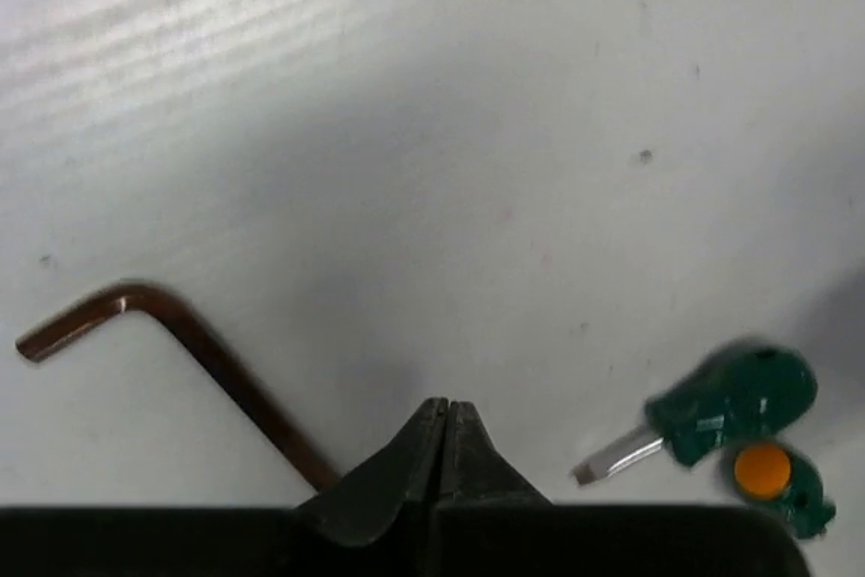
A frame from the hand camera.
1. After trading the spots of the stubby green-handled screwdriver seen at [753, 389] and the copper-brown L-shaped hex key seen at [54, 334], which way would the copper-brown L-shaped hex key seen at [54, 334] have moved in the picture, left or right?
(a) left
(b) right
(b) right
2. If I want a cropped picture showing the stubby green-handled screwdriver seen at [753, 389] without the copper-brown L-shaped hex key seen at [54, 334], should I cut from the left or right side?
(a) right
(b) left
(b) left
